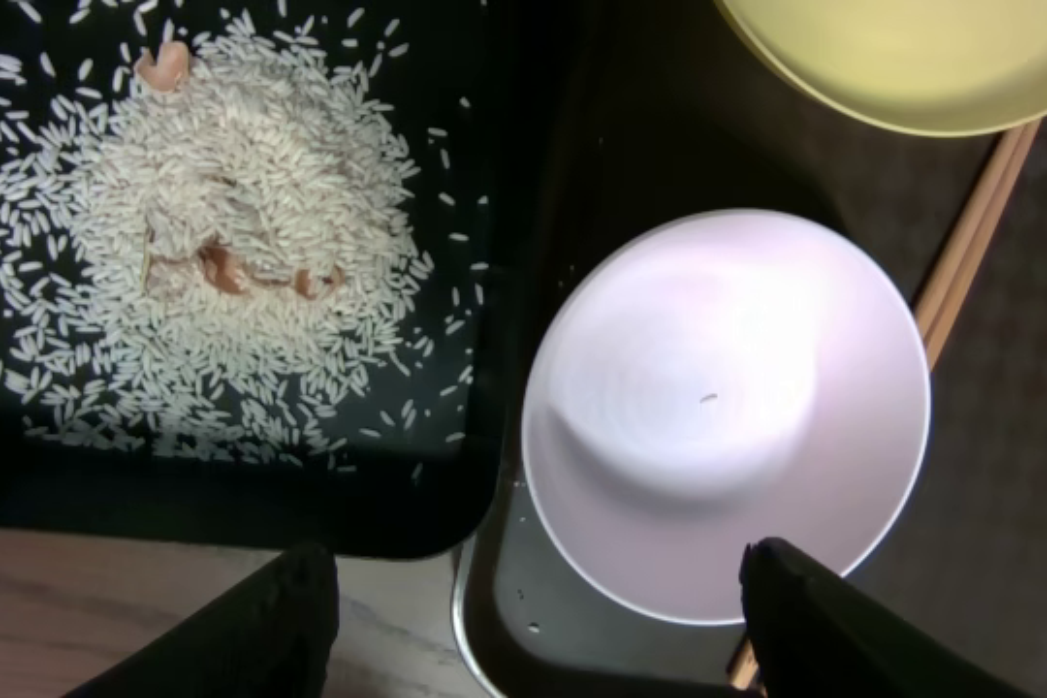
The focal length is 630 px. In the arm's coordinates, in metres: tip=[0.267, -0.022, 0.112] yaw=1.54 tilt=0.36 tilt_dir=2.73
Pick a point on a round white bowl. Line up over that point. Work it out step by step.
Round white bowl: pixel (728, 400)
Going straight down, the gripper lands at: (485, 414)
Error right in the picture: about 0.085 m
Error up in the picture: about 0.002 m
Picture right, in the arm's axes = (cos(yaw), sin(yaw)) = (cos(1.54), sin(1.54)) = (0.031, 1.000)
Picture up, in the arm's axes = (-sin(yaw), cos(yaw)) = (-1.000, 0.031)
Move = error right * picture right + error up * picture up = 0.085 * (0.031, 1.000) + 0.002 * (-1.000, 0.031) = (0.001, 0.085) m
Goal = tip + move = (0.267, -0.022) + (0.001, 0.085) = (0.268, 0.063) m
Distance to move = sqrt(0.001^2 + 0.085^2) = 0.085 m
Lined up to begin with (within 0.02 m)? 0.085 >= 0.02, so no
